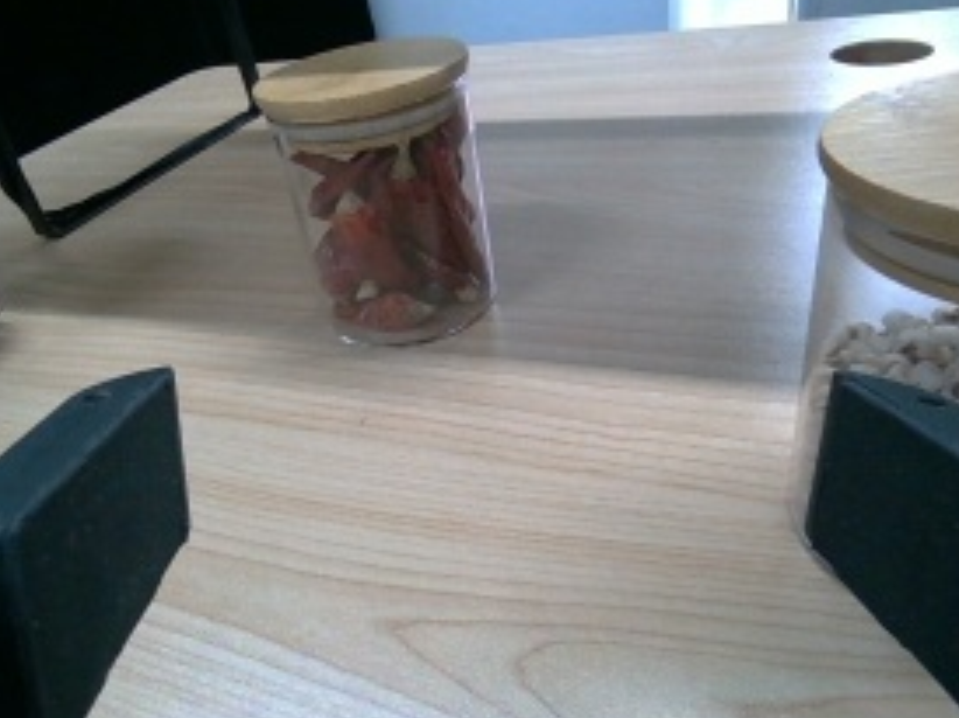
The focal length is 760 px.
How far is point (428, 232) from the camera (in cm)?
24.7
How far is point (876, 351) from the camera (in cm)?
12.7
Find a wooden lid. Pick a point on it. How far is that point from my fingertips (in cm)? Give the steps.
Where the fingertips would meet: pixel (489, 409), depth ~ 11.2 cm
Wooden lid: pixel (355, 82), depth ~ 23.2 cm
Ahead = object depth - fingertip depth = 23.2 - 11.2 = 12.0 cm
Right of the fingertips ~ -3.1 cm
Down from the fingertips ~ -9.3 cm
Straight-line distance = sqrt(ahead**2 + right**2 + down**2) = sqrt(12.0**2 + (-3.1)**2 + (-9.3)**2) = 15.5 cm
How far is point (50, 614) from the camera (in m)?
0.065
